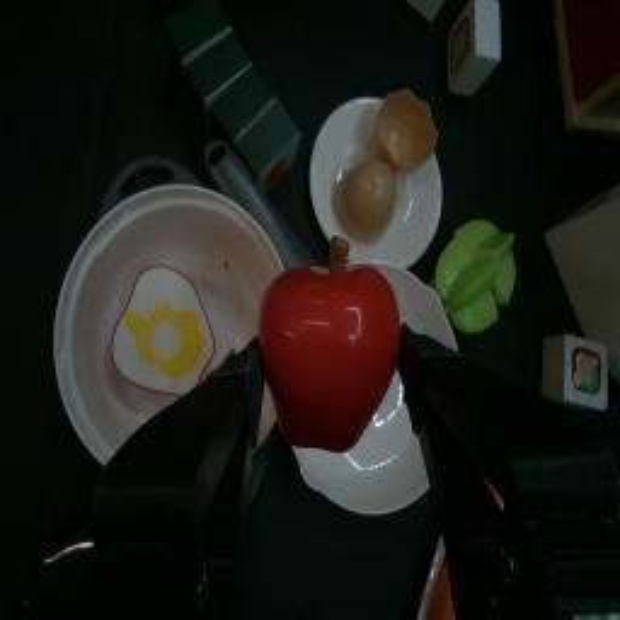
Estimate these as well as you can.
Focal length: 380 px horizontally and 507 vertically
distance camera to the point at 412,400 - 12.9 cm
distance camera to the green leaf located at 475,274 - 26.6 cm
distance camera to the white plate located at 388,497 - 23.8 cm
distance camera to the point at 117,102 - 25.5 cm
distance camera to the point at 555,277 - 29.8 cm
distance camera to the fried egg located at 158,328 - 20.9 cm
